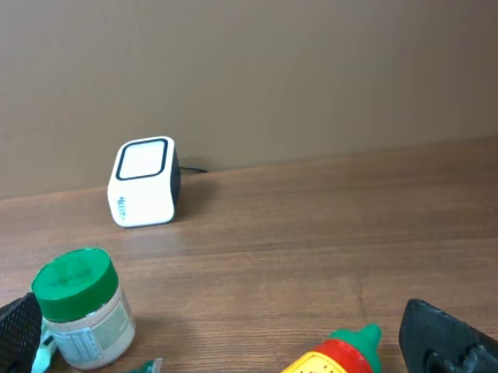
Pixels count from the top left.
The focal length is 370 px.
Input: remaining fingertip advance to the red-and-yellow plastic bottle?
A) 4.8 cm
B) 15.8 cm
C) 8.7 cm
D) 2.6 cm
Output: C
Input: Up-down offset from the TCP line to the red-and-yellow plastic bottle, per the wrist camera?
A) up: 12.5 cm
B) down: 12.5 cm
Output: B
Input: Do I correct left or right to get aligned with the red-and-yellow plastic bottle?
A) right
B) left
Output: A
